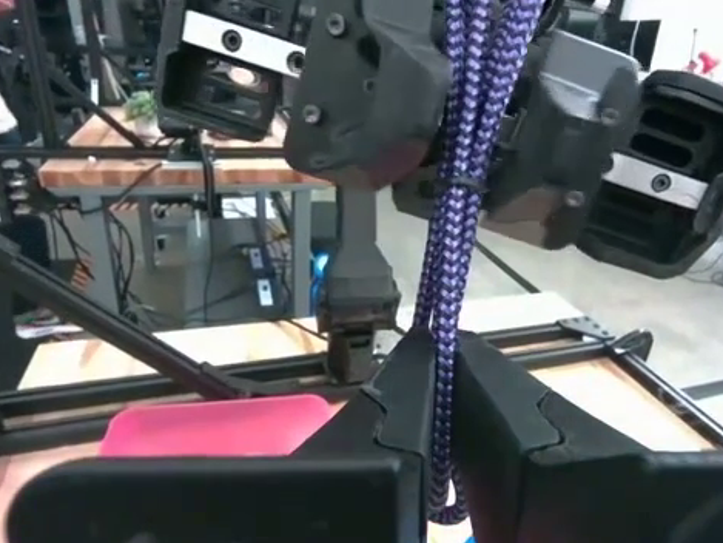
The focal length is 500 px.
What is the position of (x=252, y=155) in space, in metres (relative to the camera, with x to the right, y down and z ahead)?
(-0.327, -0.352, 1.547)

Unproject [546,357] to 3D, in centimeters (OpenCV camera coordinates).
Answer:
(24.5, 11.3, 64.8)

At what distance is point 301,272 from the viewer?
5.630ft

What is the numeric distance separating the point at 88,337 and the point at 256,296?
4.900 feet

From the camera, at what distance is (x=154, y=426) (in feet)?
1.53

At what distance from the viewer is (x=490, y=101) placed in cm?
9.3

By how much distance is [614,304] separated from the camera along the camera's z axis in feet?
8.76

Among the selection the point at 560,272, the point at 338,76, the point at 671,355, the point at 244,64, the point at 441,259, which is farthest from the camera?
the point at 560,272

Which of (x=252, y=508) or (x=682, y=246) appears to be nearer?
(x=252, y=508)

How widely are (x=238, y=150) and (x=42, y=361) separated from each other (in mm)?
1049

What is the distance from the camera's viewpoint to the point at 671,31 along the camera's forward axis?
11.133 feet

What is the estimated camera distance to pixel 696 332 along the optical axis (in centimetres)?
242.8

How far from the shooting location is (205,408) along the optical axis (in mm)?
471

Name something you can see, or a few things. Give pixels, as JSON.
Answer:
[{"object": "purple braided cable", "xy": [449, 225]}]

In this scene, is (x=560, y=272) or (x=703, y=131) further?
(x=560, y=272)

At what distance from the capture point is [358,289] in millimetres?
523

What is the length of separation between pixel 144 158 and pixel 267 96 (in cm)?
142.4

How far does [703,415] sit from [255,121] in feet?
2.04
